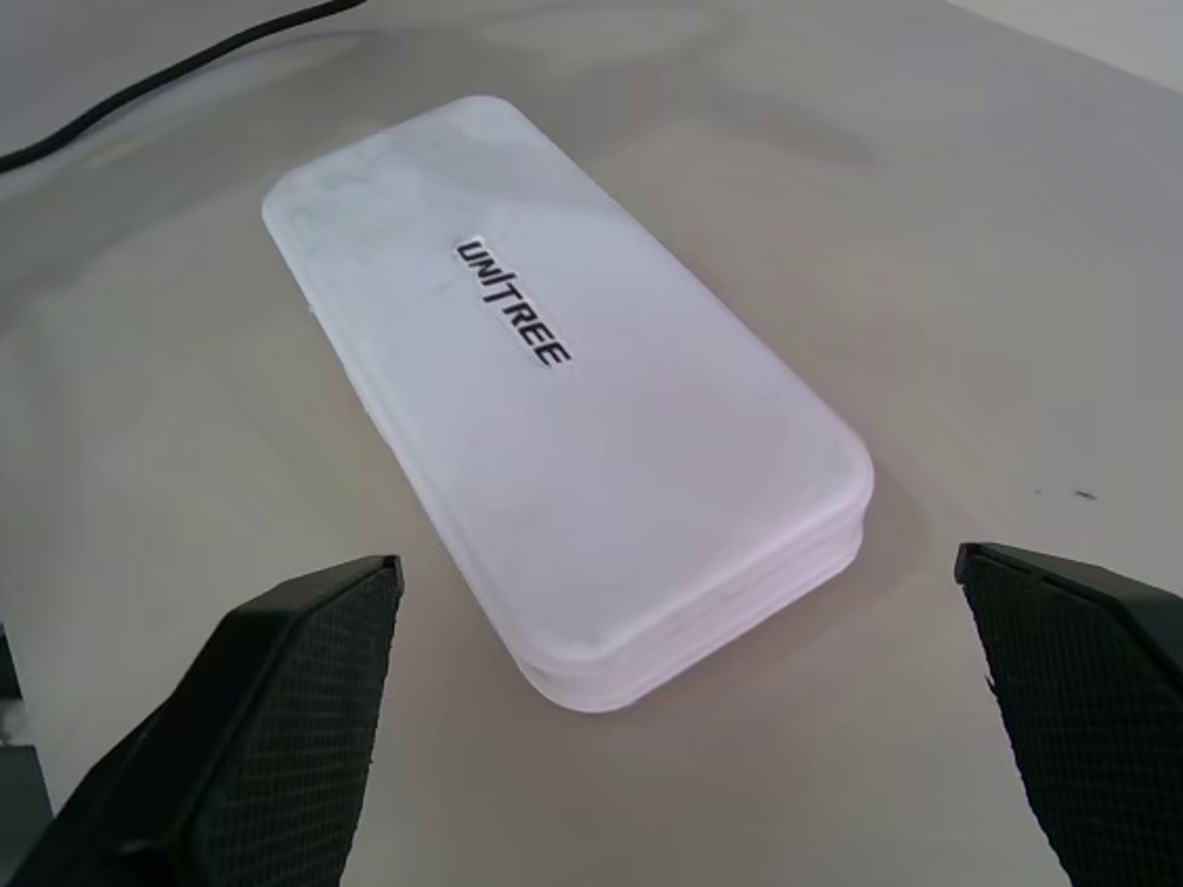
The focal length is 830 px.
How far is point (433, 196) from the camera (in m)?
0.23
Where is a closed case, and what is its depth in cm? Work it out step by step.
Pixel: (565, 399)
Opposite edges: (405, 471), (705, 287)
Size in pixels = √((705 − 405)² + (471 − 287)²) = 352 px
Real size ≈ 8.3 cm
Depth = focal length × real size ÷ size in pixels = 830 × 8.3 ÷ 352 = 19.6 cm
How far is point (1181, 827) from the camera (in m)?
0.06
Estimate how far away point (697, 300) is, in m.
0.20
